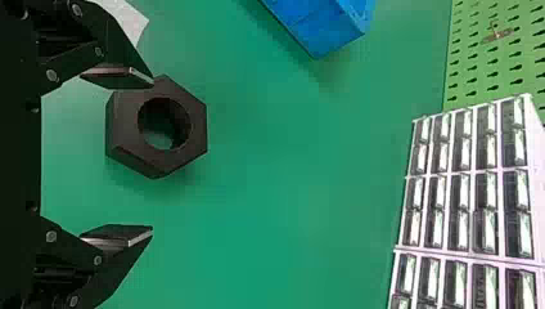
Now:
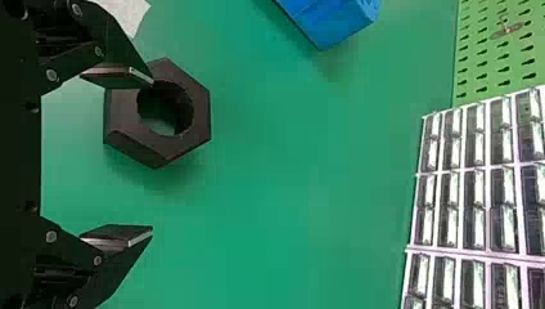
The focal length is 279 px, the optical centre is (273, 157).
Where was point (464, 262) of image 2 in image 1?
[448, 262]
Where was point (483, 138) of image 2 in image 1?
[470, 143]
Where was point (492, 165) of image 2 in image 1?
[477, 170]
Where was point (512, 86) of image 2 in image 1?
[499, 92]
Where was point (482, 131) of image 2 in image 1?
[469, 137]
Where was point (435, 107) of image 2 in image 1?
[424, 112]
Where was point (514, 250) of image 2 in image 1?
[494, 252]
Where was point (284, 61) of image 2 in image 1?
[278, 70]
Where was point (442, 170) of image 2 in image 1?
[430, 173]
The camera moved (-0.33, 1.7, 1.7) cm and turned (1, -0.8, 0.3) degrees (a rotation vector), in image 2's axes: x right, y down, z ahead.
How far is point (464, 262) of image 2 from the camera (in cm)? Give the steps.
Same point in image 1: (448, 262)
Lens distortion: small
Corrected for the turn = (448, 262) rotated by (-1, 0.8, -0.3) degrees = (455, 268)
Shift in x = 455 - 464 = -9 px, too small to triangulate
Depth by eye ~ 46.1 cm
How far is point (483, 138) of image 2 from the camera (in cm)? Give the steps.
Same point in image 1: (470, 143)
Lens distortion: small
Corrected for the turn = (470, 143) rotated by (-1, 0.8, -0.3) degrees = (476, 147)
Shift in y = 147 - 138 = 9 px, too small to triangulate
Depth by eye ~ 54.1 cm
